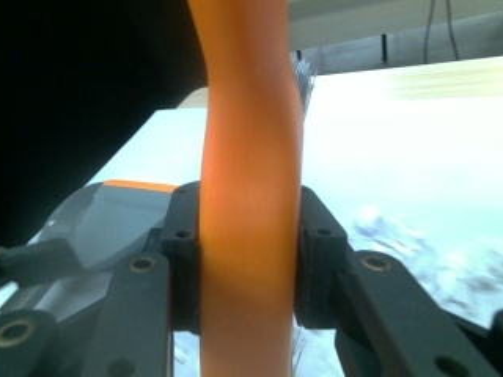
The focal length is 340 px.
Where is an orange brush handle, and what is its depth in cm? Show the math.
Position in the image: (250, 168)
Edges: (202, 189), (299, 186)
Span in pixels = sqrt((299 - 202)**2 + (189 - 186)**2) = 97 px
Actual span ~ 2.3 cm
Depth = focal length * actual span / span in pixels = 340 * 2.3 / 97 = 8.1 cm
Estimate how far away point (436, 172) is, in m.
0.27
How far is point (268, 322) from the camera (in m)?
0.08
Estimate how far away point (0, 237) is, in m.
1.09
